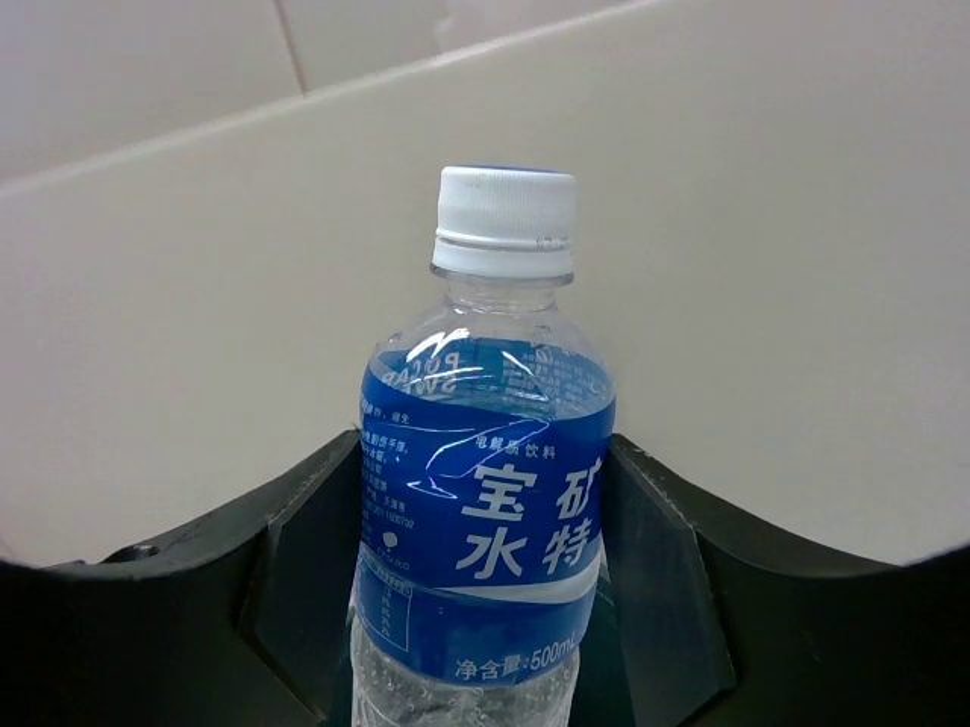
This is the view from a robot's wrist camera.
Is the fingertip distance to the held bottle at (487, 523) shorter than 5.7 centimeters? Write 1 for yes and 0 for no.
Answer: 1
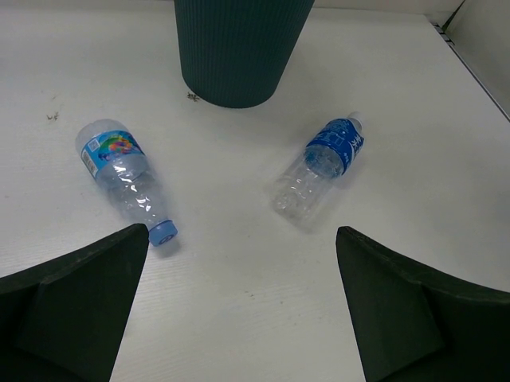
Is the fingertip distance to the blue-cap bottle at (119, 171) shorter than 10 centimeters? Write 1 for yes and 0 for no.
Answer: 0
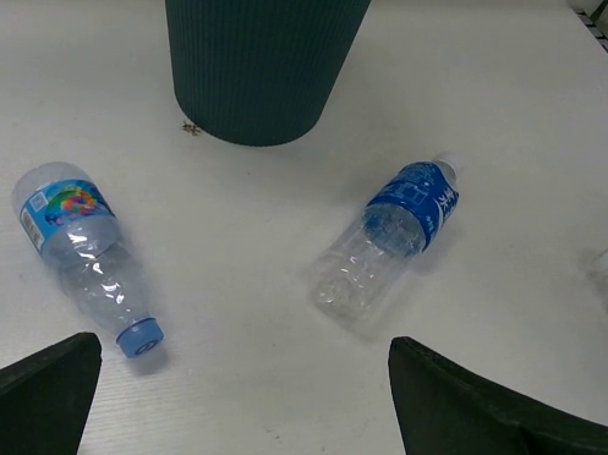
Is the fingertip distance to the blue-label bottle at (394, 234) shorter than 10 centimeters? Write 1 for yes and 0 for no.
Answer: 0
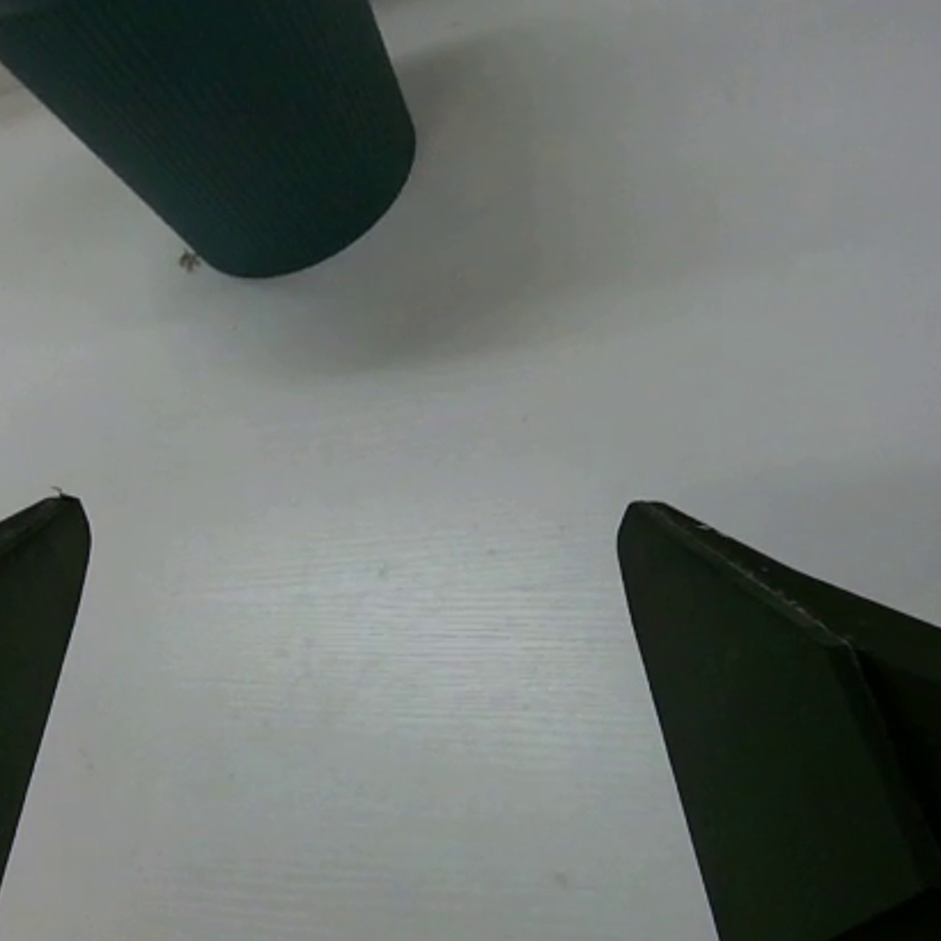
Is the fingertip distance to the bin at (223, 99) shorter than 43 centimeters? Write 1 for yes and 0 for no.
Answer: 1
